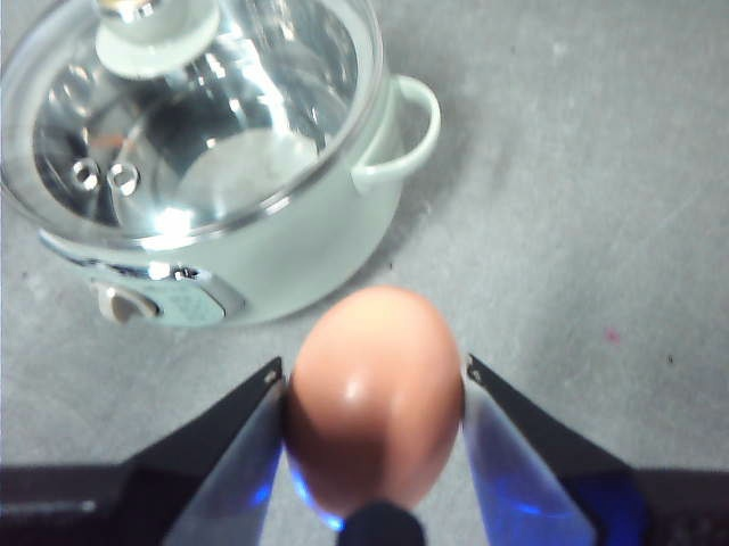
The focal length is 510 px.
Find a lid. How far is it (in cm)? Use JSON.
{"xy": [168, 122], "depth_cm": 41.4}
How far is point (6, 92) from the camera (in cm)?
32.5
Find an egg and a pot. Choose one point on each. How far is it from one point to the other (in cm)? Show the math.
Egg: pixel (373, 410), depth ≈ 10.5 cm
Pot: pixel (203, 150), depth ≈ 42.4 cm
Gap across the image ≈ 19.0 cm
Depth gap = 42.4 − 10.5 = 31.9 cm
Straight-line distance = √(gap across the image² + depth gap²) = √(19.0² + 31.9²) = 37.1 cm
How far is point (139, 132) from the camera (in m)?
0.40
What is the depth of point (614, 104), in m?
0.42
